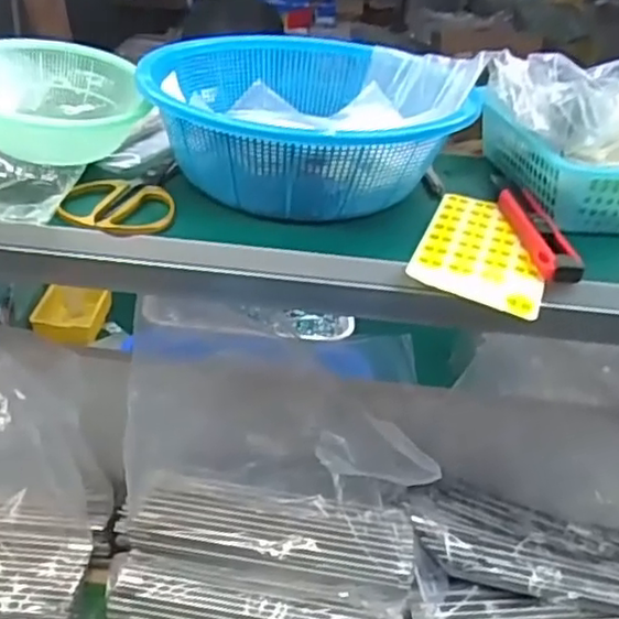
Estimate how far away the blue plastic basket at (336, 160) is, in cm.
63.4
